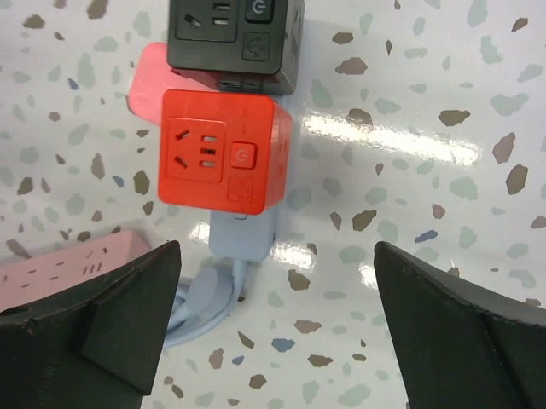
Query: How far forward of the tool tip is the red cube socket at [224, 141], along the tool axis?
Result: approx. 5 cm
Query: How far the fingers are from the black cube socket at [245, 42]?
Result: approx. 10 cm
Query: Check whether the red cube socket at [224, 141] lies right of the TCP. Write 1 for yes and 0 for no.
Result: 0
